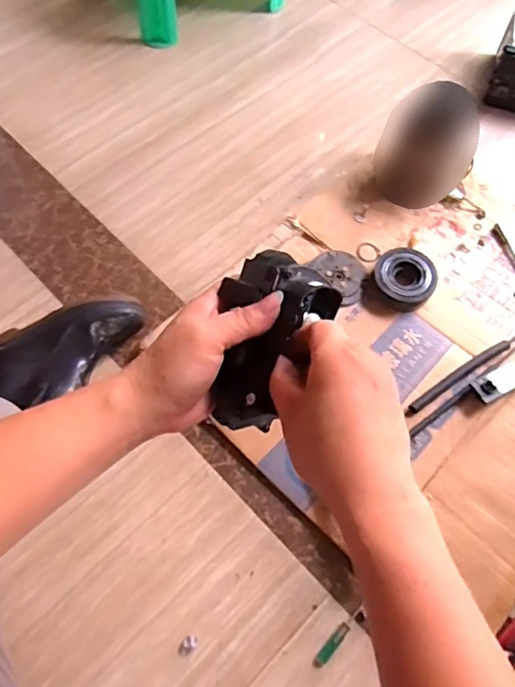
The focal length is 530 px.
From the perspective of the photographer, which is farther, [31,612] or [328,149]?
[328,149]

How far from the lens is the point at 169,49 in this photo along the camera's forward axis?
123.2 centimetres

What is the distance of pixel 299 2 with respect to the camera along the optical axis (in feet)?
4.314

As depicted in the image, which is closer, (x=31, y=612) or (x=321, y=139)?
(x=31, y=612)

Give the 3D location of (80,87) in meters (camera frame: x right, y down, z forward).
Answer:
(-0.389, -0.566, 1.163)

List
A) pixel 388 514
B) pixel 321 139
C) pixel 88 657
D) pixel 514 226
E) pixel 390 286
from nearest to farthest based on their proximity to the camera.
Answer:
1. pixel 388 514
2. pixel 88 657
3. pixel 390 286
4. pixel 514 226
5. pixel 321 139

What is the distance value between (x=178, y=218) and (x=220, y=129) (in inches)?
9.28

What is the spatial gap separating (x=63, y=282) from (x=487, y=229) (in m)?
0.768

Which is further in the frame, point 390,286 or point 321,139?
point 321,139

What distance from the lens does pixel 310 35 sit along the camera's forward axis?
4.115 feet

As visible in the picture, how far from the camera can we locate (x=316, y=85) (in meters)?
1.176

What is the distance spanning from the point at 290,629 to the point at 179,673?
14.8cm

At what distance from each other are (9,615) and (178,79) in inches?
42.00

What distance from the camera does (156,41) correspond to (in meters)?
1.239

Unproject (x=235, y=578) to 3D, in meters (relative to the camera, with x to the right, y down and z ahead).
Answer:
(-0.030, 0.318, 0.726)

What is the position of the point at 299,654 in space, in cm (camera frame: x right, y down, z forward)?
(5.4, 39.8, 69.0)

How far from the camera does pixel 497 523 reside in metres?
0.716

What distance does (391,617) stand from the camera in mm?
256

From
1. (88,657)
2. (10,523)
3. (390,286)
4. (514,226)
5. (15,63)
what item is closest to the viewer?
(10,523)

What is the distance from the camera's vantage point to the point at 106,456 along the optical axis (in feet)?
1.112

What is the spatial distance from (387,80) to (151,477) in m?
0.990

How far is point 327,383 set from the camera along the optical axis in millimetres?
302

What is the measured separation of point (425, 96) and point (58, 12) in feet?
3.228
